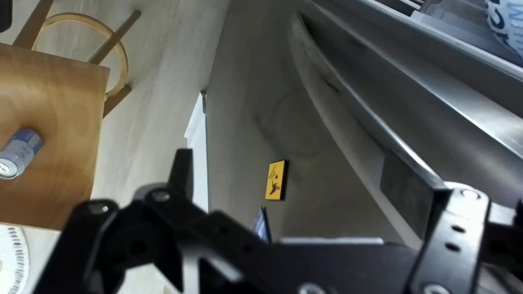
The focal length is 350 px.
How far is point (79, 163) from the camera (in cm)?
91.6
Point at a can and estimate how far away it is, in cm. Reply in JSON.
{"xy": [17, 154], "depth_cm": 78.4}
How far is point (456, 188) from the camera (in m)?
0.119
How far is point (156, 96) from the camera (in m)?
1.562
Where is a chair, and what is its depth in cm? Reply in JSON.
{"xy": [54, 189], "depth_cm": 94.1}
